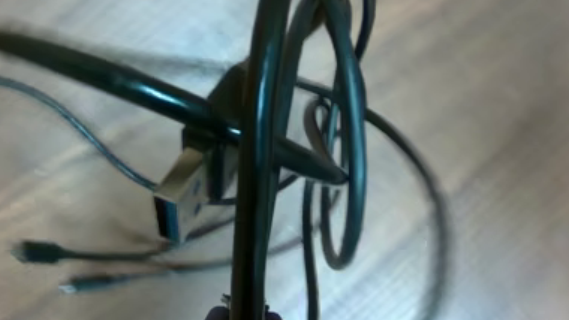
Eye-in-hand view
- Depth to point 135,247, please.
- Approximately 13.0 in.
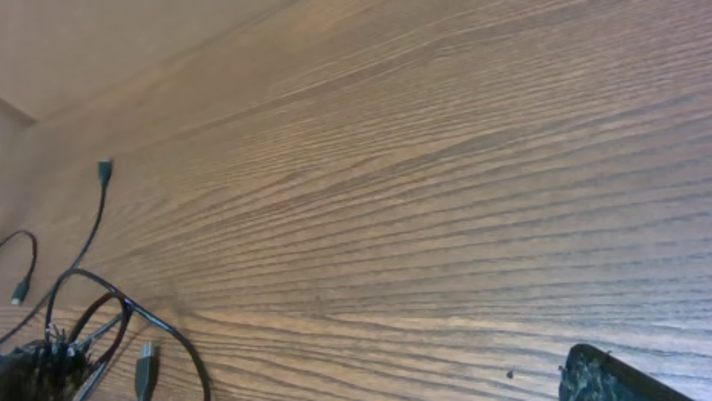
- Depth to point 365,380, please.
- Approximately 11.4 in.
